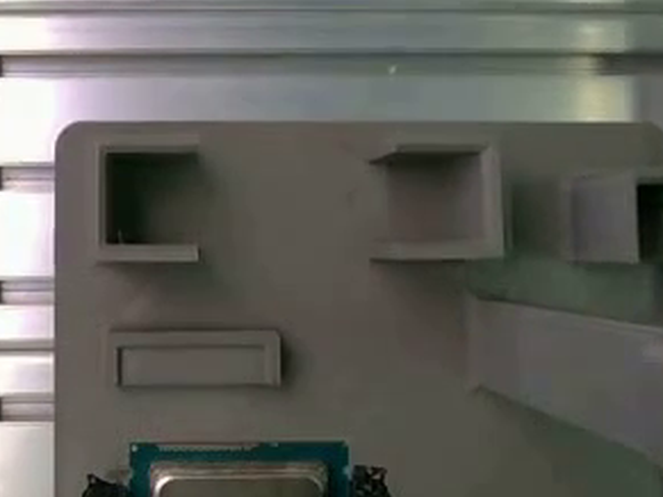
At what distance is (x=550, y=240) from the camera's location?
33.3 cm

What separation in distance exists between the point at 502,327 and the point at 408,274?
0.038 meters

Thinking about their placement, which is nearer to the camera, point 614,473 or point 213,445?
point 213,445

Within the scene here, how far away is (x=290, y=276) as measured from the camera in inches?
12.41

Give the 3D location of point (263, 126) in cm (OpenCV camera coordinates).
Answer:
(-2.4, -4.3, 31.3)

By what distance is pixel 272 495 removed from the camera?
148mm

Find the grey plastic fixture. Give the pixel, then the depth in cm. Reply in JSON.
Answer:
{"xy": [370, 361], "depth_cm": 32.1}

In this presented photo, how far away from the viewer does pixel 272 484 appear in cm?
14.8

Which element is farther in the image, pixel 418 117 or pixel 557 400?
pixel 418 117

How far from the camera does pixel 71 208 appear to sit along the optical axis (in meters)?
0.302

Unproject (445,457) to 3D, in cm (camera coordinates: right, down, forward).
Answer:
(3.8, 7.1, 32.7)

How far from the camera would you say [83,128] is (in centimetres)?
30.3

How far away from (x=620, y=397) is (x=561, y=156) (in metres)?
0.132

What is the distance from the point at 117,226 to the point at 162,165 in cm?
3.0

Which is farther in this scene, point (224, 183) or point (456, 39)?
point (456, 39)

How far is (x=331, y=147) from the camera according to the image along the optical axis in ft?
1.042

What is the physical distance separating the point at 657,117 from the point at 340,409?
0.517 feet

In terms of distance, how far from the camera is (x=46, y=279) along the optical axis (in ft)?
1.005
